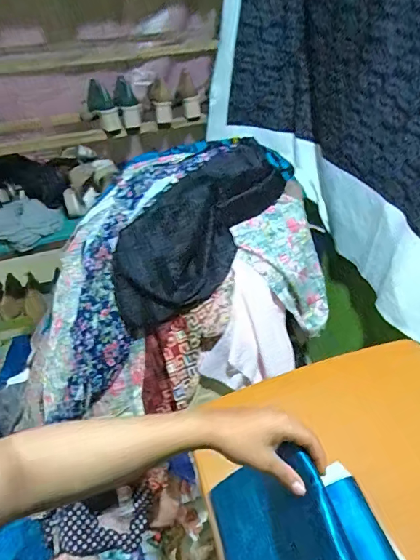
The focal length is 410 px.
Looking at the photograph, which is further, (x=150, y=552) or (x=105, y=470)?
(x=150, y=552)

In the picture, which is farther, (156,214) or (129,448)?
(156,214)

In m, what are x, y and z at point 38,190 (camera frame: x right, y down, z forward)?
(-0.551, -0.287, 1.319)

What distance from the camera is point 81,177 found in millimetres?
1294

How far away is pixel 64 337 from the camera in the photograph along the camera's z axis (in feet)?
2.91

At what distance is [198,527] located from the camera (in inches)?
44.53

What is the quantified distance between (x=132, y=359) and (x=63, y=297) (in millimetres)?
208

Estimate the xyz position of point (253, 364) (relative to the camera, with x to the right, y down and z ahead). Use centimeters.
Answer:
(9.7, 19.0, 91.7)

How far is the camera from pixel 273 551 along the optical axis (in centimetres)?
43.9

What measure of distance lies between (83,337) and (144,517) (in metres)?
0.60

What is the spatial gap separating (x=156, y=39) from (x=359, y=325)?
1086 millimetres

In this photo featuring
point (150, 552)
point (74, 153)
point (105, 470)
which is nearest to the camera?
point (105, 470)

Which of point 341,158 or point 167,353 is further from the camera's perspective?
point 341,158

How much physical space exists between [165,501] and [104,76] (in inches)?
48.66

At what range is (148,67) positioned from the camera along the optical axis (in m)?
1.29

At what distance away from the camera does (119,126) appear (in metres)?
1.22

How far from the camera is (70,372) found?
892 mm

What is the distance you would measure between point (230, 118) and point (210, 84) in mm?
122

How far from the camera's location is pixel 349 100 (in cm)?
101.3

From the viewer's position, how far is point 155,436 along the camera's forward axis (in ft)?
1.34

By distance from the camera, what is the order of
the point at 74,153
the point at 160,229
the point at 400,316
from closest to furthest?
the point at 160,229 → the point at 400,316 → the point at 74,153

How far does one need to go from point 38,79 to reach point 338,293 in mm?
1105

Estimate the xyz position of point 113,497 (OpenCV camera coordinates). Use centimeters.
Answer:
(-26.3, 59.5, 111.9)
